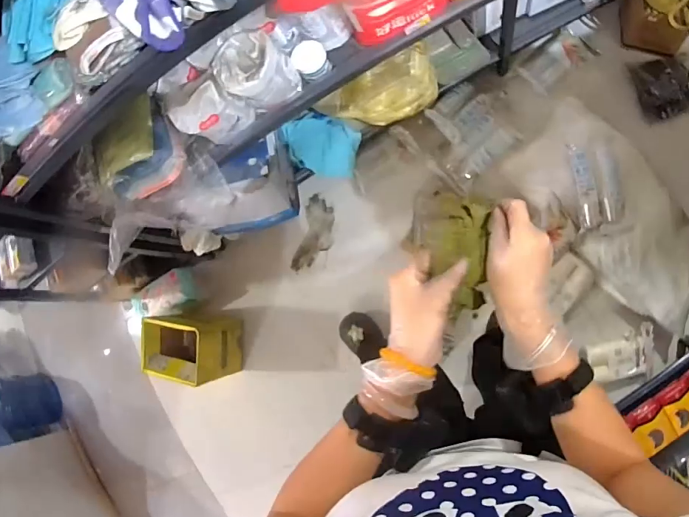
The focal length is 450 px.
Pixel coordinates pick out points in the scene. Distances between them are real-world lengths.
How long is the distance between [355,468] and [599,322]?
117.1 centimetres

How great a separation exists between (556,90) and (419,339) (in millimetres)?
1178

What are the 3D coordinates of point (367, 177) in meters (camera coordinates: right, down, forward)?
(0.071, -0.259, 1.435)

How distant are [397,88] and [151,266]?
1.028 m

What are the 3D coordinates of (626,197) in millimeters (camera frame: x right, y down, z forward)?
(810, -158, 1120)

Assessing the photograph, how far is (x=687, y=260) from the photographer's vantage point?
108.4 centimetres

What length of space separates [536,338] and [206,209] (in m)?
0.870

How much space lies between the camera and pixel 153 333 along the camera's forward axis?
1.354m

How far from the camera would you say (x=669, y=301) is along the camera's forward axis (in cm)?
110.5

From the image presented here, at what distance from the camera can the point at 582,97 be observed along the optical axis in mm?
1195

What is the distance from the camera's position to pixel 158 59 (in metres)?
0.690

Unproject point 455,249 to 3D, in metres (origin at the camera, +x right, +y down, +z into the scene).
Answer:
(0.106, -0.008, 0.423)

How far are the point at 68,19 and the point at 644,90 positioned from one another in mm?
1555

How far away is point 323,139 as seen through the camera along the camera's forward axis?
1355 mm

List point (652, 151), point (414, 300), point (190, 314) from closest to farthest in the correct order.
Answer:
point (414, 300)
point (652, 151)
point (190, 314)

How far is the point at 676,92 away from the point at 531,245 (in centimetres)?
128.6

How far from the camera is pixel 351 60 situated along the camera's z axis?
982mm

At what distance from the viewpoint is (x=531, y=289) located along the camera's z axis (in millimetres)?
397

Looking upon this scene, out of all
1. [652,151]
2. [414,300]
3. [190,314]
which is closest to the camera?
[414,300]

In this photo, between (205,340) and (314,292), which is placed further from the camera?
(314,292)

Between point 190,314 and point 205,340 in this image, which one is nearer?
point 205,340

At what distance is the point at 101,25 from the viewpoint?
57.5 cm
